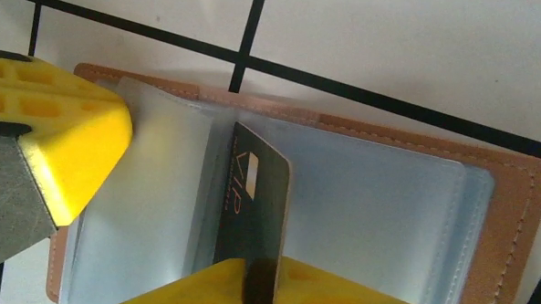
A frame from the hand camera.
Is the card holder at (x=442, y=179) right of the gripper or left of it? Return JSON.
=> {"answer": "right"}
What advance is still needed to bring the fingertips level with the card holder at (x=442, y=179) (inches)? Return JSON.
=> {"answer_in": 0.4}
